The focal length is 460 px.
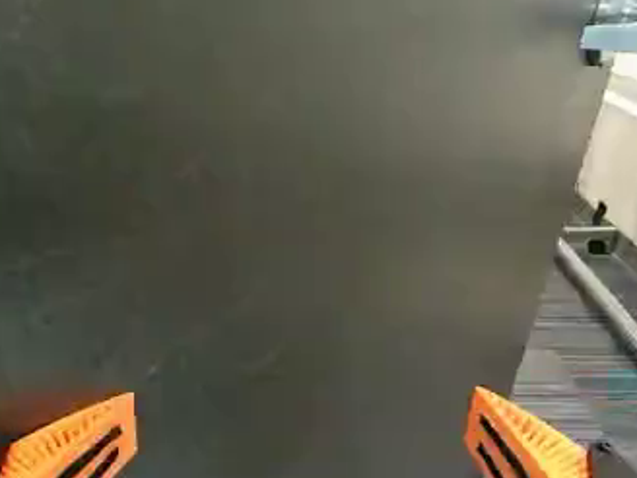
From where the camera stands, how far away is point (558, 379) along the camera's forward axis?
1397 mm

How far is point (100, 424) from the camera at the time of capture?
15.4 centimetres

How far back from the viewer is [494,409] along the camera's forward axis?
0.520 feet

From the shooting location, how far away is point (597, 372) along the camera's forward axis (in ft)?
4.65

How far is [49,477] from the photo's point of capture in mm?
122

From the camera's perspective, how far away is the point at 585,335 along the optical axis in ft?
5.14
